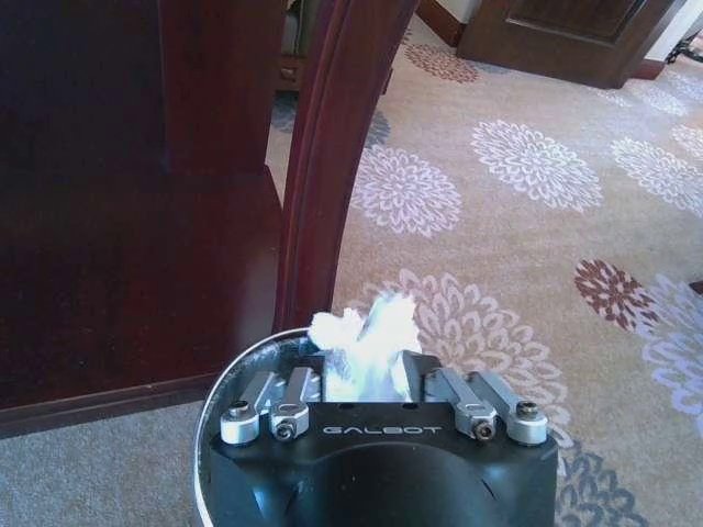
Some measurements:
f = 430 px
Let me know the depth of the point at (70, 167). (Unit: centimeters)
It's roughly 70.1 centimeters from the lens.
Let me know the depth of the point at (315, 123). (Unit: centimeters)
It's roughly 37.4 centimeters from the lens.
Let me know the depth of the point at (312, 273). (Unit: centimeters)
It's roughly 47.4 centimeters from the lens.
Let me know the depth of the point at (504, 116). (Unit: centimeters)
It's roughly 147.1 centimeters from the lens.
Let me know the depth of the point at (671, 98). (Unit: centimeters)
It's roughly 214.6 centimeters from the lens.
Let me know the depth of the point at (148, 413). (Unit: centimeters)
It's roughly 56.4 centimeters from the lens.
